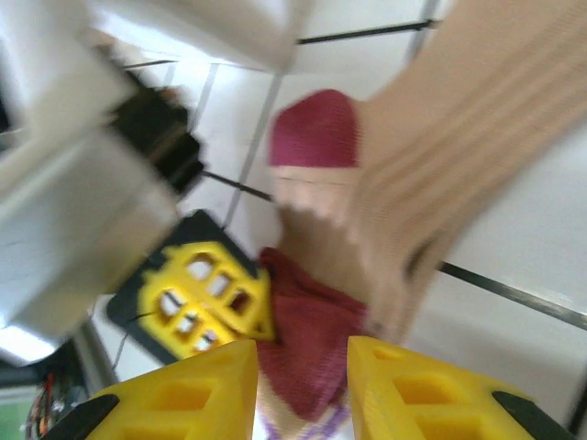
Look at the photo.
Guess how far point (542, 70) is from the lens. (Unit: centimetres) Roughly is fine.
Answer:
13 cm.
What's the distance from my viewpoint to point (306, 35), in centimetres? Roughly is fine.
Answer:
23 cm.
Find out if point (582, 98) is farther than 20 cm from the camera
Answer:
No.
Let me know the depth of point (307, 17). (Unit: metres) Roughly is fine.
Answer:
0.23 m.
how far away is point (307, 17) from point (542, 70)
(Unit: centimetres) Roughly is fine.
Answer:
15 cm.
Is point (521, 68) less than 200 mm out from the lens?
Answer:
Yes.
